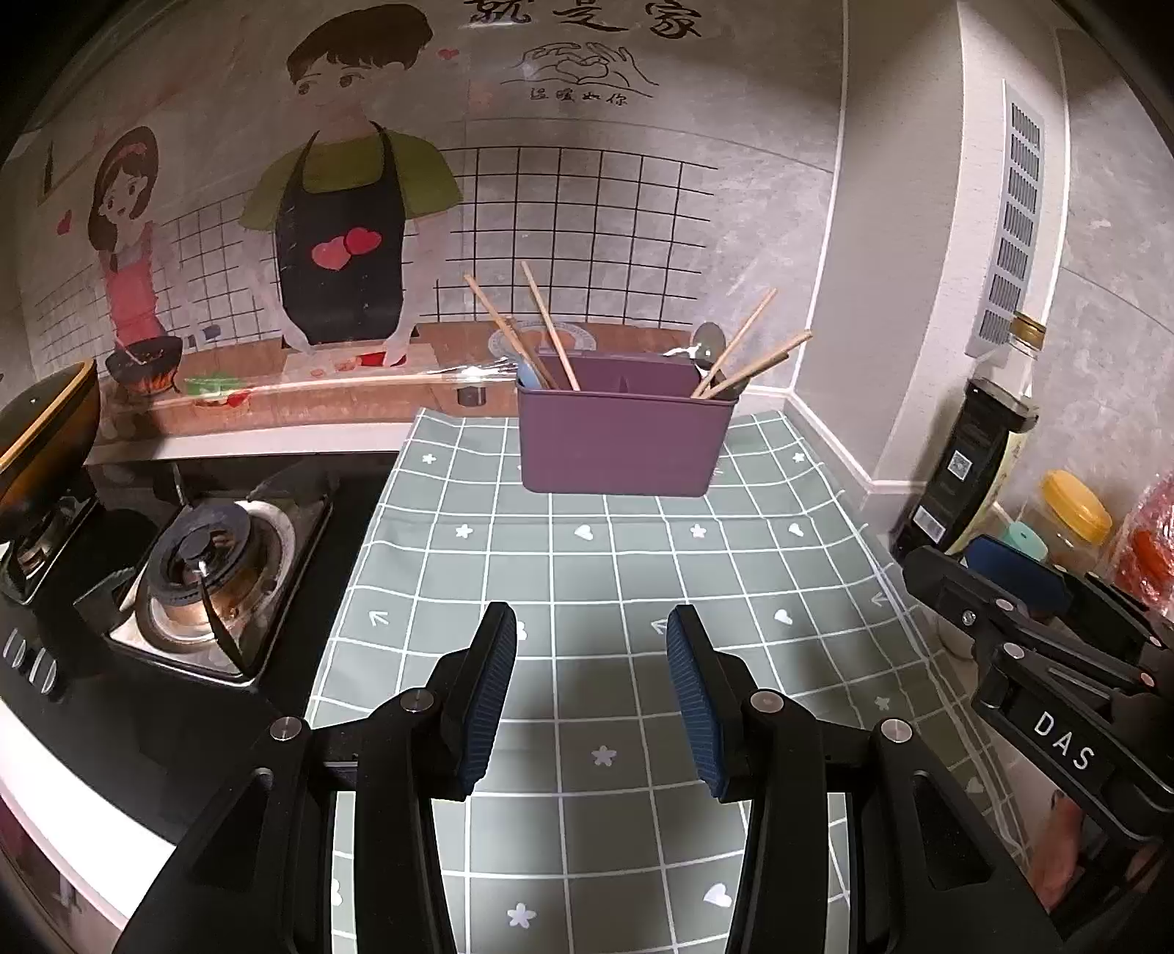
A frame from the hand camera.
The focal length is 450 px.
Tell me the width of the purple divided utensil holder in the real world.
17.9 centimetres

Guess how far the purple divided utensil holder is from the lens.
37.5 centimetres

